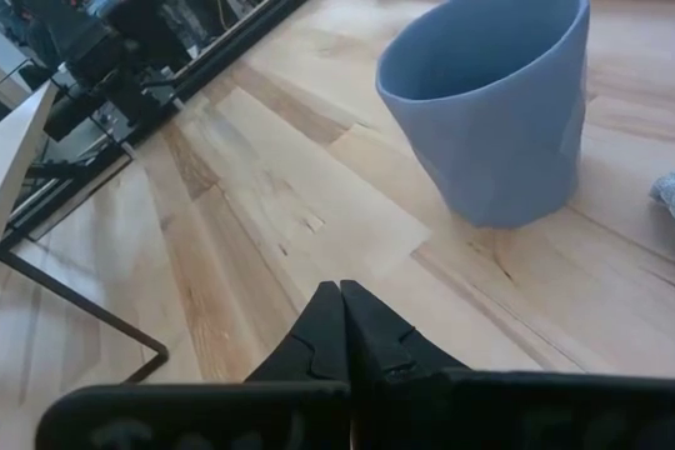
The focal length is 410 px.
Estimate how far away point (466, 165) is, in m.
0.190
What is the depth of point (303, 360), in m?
0.064
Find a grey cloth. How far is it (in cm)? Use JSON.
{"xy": [670, 193], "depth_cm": 16.3}
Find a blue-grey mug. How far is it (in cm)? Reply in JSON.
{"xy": [481, 68], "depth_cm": 22.4}
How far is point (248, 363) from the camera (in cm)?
25.8
